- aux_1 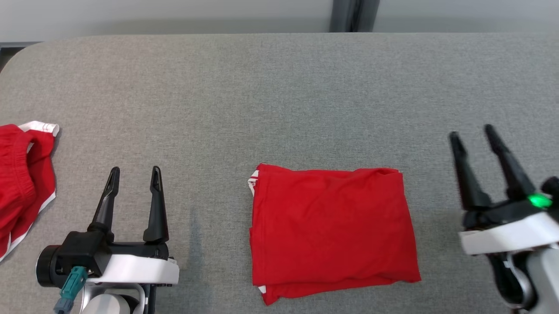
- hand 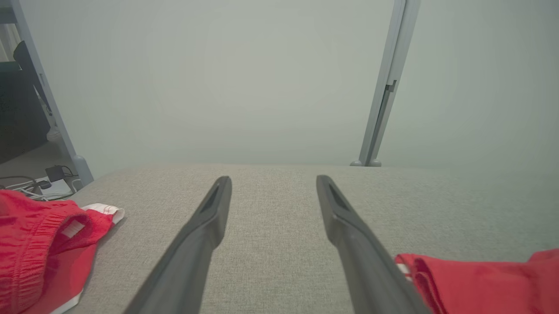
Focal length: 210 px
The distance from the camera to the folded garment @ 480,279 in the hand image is 16.6 centimetres.
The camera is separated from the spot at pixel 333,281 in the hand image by 20.1 centimetres.
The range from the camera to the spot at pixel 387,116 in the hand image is 67.5 centimetres.
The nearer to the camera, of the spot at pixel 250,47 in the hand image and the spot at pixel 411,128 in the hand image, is the spot at pixel 250,47 in the hand image.
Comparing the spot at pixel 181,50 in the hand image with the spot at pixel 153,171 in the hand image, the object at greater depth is the spot at pixel 181,50 in the hand image.
